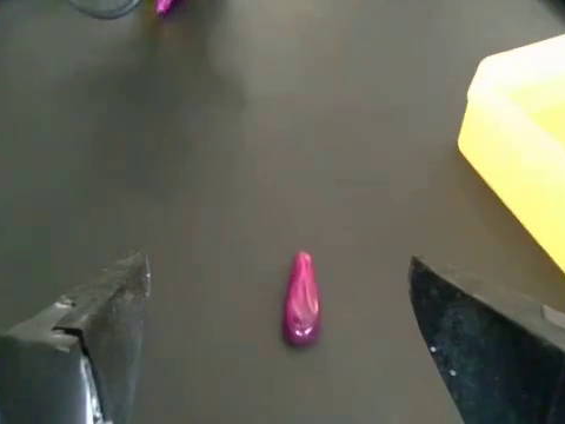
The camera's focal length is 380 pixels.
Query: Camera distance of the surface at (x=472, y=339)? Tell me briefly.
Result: Around 3.2 inches.
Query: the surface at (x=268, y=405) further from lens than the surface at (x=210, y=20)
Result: no
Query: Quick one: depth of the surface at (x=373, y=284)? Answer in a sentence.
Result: It's roughly 10.0 inches from the lens.
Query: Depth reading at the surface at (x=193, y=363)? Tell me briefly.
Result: Roughly 9.0 inches from the viewpoint.
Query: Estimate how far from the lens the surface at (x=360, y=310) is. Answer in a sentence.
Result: That's 9.7 inches.
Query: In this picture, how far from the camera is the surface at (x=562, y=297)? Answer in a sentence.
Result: It's 9.8 inches away.
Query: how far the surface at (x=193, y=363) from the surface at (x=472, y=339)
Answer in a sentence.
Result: They're about 7.3 inches apart.
